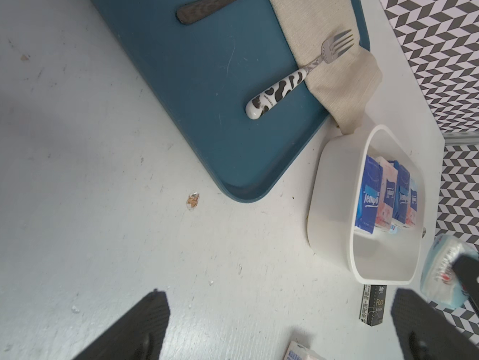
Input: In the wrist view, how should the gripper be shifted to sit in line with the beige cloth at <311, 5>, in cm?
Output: 5.3 right / 10.6 up
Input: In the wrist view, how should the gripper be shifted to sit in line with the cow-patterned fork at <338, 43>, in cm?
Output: 9.1 right / 7.0 up
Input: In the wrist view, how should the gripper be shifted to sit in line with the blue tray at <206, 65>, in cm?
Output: 4.6 left / 6.1 up
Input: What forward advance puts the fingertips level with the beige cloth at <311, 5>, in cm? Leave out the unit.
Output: 24.7
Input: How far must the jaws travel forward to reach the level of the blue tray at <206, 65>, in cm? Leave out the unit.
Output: 14.0
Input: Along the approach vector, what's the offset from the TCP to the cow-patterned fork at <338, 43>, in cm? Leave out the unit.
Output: 26.1
